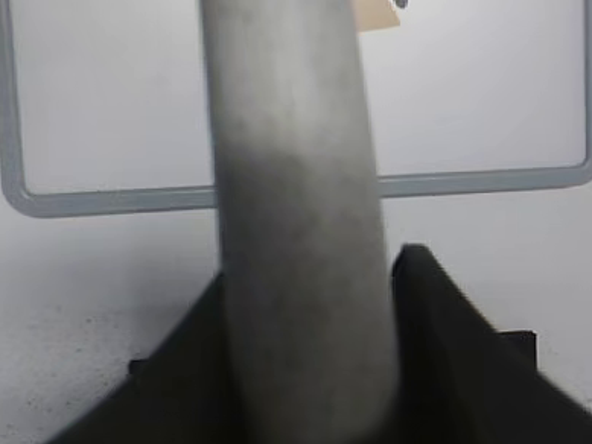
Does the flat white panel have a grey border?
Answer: Yes, a grey border runs around the edge of the white panel.
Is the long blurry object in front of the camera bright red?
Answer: No, the long blurry object is grey, not bright red.
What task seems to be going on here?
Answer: Holding or moving a long grey object
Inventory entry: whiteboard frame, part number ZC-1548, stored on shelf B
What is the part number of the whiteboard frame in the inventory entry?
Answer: ZC-1548
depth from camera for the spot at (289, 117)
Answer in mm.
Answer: I'd say 79 mm.
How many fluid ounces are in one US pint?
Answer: 16 US fluid ounces
